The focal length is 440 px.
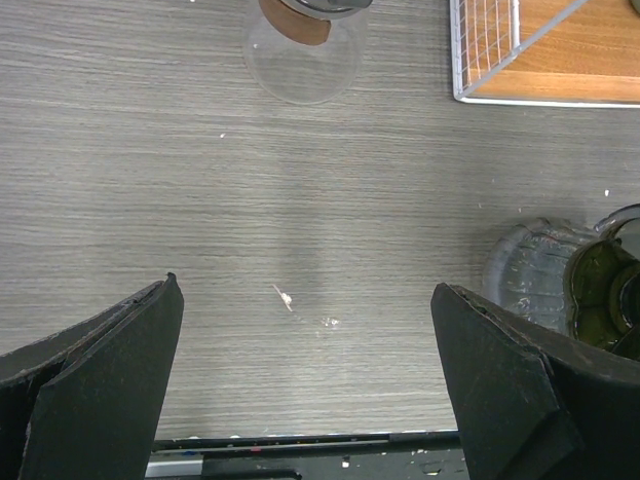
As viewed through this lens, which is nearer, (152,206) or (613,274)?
(613,274)

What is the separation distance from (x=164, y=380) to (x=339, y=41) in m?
0.29

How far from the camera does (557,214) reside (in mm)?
358

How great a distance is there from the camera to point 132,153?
0.31m

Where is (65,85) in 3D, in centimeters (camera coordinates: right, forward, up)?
(-17.8, 30.7, 10.7)

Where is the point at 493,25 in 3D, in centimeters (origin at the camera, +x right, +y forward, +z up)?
(13.5, 34.3, 16.7)

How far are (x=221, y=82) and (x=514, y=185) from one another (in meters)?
0.24

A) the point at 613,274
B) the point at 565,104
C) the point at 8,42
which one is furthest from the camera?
the point at 565,104

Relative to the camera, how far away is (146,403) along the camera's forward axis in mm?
117

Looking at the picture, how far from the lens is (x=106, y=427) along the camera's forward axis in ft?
0.31

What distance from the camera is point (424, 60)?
1.137ft

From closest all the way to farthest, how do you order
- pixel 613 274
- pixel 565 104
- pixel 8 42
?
1. pixel 613 274
2. pixel 8 42
3. pixel 565 104

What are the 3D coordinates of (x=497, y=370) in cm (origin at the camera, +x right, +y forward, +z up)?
(4.0, 10.0, -2.9)

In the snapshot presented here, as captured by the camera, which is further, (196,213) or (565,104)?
(565,104)

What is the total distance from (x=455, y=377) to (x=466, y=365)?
0.01 metres

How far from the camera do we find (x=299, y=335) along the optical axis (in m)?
0.33

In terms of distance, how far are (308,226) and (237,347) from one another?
3.99 inches

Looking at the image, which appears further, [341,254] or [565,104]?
[565,104]

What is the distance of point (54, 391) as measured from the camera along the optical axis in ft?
0.25

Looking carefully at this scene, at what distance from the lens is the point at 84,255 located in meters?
0.30

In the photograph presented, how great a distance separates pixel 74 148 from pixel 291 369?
21.8cm

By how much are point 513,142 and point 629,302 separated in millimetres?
183

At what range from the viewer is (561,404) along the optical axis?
7.5 cm
